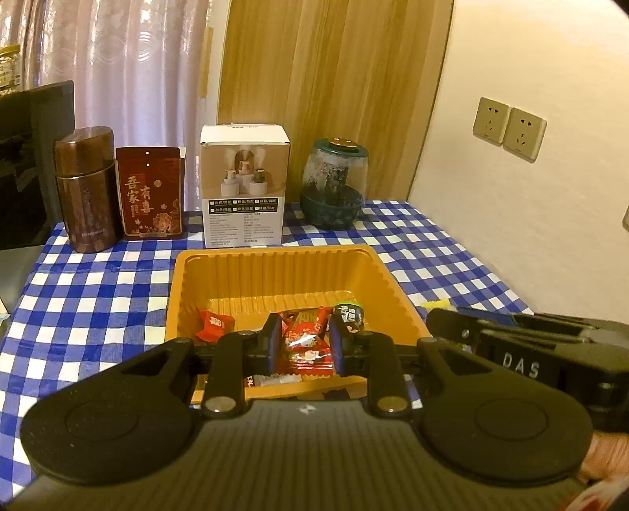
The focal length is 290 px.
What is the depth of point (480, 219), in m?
0.566
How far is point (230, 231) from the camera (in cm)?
47.6
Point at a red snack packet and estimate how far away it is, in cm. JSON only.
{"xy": [217, 325], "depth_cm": 31.5}
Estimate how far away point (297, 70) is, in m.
0.484
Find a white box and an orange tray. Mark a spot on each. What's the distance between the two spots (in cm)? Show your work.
White box: pixel (243, 208), depth ≈ 45.8 cm
Orange tray: pixel (247, 284), depth ≈ 39.4 cm
Offset in the image plane ≈ 11.5 cm
Depth offset = 45.8 − 39.4 = 6.4 cm
Straight-line distance = √(offset in the image plane² + depth offset²) = √(11.5² + 6.4²) = 13.2 cm
